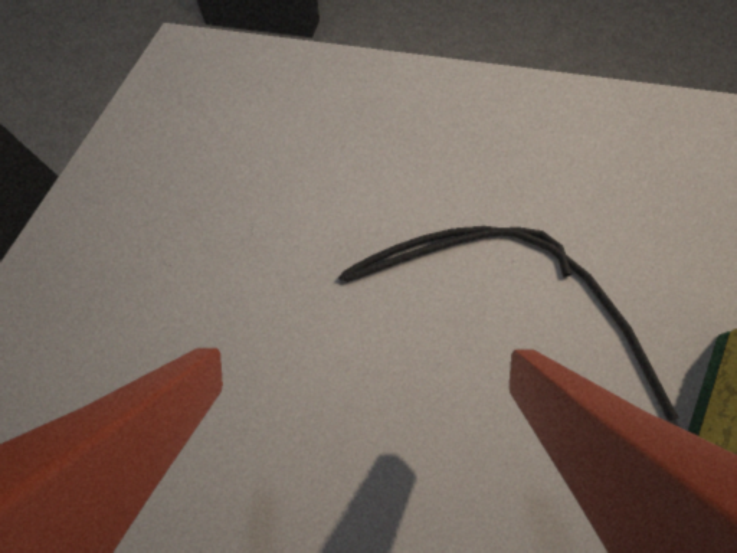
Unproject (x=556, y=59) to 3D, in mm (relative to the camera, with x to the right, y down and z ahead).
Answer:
(743, -856, 1540)

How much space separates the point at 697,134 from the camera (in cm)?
22.0

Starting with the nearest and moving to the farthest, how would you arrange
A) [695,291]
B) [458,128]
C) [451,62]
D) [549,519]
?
[549,519]
[695,291]
[458,128]
[451,62]

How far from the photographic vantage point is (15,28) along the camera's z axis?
165.3 cm

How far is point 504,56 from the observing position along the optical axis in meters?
1.550

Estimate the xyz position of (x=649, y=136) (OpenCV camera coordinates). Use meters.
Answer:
(0.159, -0.079, 0.220)

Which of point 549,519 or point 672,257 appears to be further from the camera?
point 672,257

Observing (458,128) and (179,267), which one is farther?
(458,128)

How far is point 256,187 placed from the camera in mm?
206

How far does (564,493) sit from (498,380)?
0.148ft

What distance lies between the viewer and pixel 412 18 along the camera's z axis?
166.1 cm

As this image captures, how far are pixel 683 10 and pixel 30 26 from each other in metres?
2.782

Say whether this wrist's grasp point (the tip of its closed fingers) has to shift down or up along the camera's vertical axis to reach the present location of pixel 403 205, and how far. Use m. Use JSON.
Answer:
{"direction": "up", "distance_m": 0.066}

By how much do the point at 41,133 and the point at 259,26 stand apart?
3.001 ft

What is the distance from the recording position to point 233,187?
0.678 ft

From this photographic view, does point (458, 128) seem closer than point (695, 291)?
No

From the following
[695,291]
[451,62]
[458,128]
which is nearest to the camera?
[695,291]

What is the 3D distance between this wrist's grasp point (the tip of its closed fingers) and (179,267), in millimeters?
116

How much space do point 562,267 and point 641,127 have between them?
11.2 centimetres

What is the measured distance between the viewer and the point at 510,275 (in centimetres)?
18.3

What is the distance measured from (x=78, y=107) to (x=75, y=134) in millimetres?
140

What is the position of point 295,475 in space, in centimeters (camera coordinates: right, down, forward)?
(-2.8, 7.6, 14.8)

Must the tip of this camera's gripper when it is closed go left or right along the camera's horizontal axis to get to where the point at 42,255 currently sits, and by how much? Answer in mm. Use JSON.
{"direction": "left", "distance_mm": 158}

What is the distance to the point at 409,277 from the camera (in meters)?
0.183

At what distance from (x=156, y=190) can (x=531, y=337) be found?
201 millimetres

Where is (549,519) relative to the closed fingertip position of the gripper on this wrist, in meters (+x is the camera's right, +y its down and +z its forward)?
(0.067, 0.059, 0.020)

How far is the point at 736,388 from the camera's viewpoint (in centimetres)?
14.2
